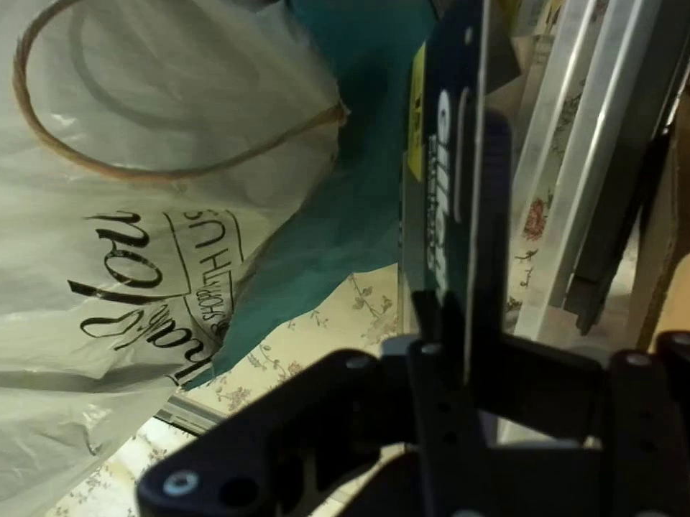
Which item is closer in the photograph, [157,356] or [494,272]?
[494,272]

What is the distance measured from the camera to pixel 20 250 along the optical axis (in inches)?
8.61

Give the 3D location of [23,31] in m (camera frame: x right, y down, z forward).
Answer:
(-0.119, -0.084, 0.196)

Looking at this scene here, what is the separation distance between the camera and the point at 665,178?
0.300 m

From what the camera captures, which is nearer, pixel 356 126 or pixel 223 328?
pixel 356 126

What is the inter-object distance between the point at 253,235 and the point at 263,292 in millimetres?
66

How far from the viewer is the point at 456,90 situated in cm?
13.7

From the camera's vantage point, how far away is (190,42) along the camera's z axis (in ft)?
0.673

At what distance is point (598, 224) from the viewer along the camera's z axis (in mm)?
356

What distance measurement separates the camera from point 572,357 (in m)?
0.124

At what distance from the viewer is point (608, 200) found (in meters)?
0.350

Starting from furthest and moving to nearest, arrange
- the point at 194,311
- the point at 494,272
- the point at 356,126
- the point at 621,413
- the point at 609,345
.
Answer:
the point at 609,345 → the point at 194,311 → the point at 356,126 → the point at 494,272 → the point at 621,413

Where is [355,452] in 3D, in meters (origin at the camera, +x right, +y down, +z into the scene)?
(0.002, 0.045, 0.122)

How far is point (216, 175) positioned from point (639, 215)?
0.306m

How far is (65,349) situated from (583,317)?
326 mm

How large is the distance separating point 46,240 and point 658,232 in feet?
0.955

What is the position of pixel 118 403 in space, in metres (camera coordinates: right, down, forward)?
(-0.126, 0.081, 0.294)

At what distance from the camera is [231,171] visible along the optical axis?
0.713 ft

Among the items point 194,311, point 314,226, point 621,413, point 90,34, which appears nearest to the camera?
point 621,413

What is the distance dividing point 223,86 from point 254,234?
6.5cm

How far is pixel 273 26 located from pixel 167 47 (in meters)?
0.042

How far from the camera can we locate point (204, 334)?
32.9cm

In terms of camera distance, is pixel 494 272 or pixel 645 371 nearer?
pixel 645 371
